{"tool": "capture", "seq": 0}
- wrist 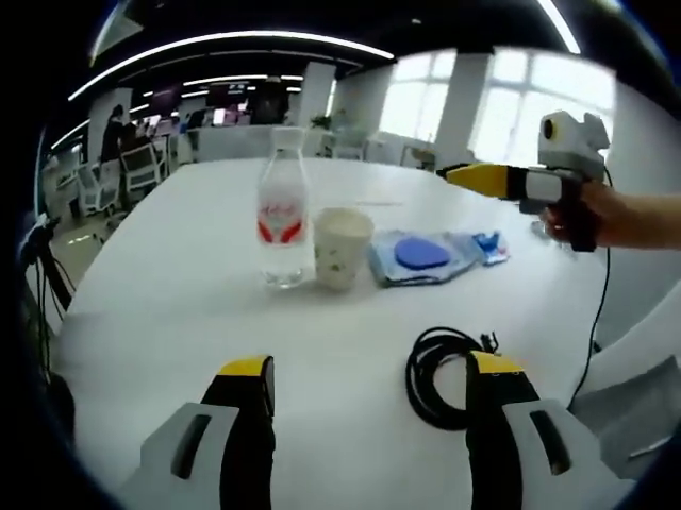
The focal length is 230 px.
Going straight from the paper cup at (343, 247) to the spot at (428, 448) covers 20.8 cm.
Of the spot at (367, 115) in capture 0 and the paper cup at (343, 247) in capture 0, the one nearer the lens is the paper cup at (343, 247) in capture 0.
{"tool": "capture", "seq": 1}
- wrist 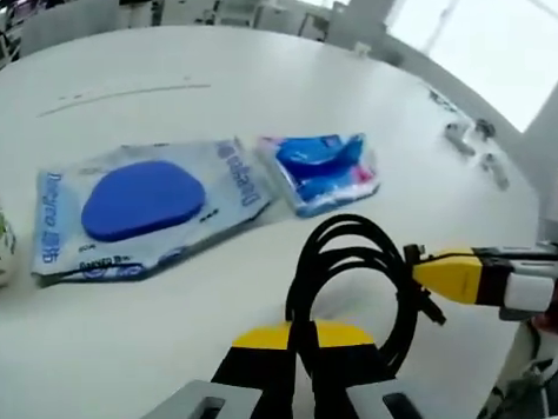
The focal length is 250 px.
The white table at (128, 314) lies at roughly 13.7 cm from the camera.
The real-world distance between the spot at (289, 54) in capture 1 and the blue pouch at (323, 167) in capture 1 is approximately 54.0 cm.
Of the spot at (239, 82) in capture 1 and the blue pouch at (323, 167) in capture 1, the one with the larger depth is the spot at (239, 82) in capture 1.
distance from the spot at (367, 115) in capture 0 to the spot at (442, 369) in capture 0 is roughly 527.6 cm
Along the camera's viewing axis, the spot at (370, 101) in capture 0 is 407.1 cm out.
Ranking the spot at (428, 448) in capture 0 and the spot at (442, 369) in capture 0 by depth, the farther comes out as the spot at (442, 369) in capture 0.
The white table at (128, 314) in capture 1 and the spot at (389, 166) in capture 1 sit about 36.8 cm from each other.
